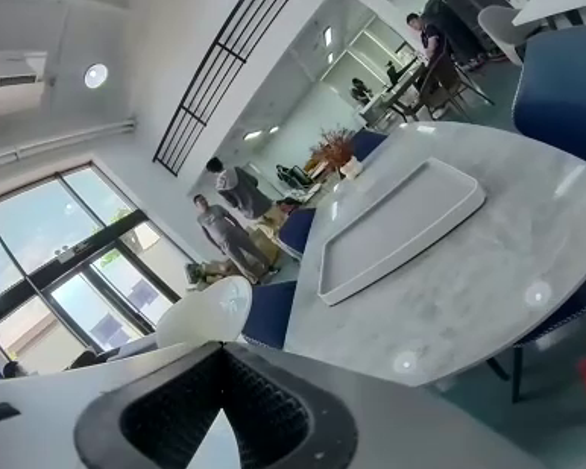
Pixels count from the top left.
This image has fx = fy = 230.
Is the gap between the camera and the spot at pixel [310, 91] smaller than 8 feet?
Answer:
No.
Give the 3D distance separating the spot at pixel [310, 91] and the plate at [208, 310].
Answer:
Roughly 20.5 feet.
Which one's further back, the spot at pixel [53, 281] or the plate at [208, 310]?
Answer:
The spot at pixel [53, 281].
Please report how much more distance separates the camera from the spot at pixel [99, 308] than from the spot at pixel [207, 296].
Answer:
Roughly 7.3 feet.
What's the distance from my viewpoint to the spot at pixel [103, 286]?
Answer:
Roughly 8.6 feet.
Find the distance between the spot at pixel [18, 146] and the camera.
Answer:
Roughly 6.1 feet.
